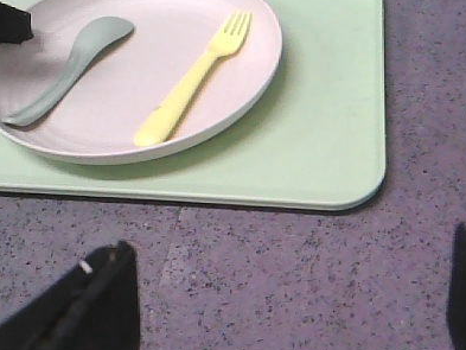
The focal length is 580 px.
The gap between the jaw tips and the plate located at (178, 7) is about 17in.
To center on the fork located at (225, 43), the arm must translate left.
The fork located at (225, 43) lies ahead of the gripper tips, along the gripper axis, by 14in.
